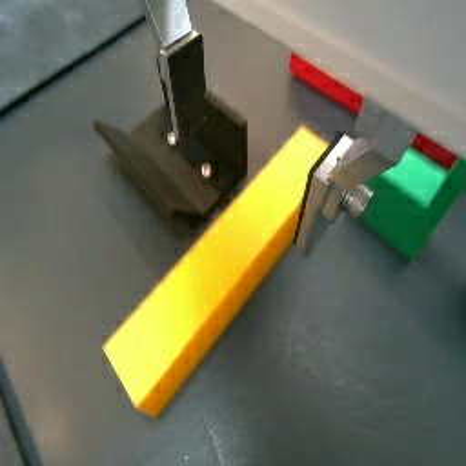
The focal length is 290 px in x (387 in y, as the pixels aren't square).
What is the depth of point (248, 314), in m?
0.215
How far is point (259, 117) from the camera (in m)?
0.308
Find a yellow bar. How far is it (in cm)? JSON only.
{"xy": [161, 343], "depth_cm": 17.3}
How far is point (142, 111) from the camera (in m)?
0.326
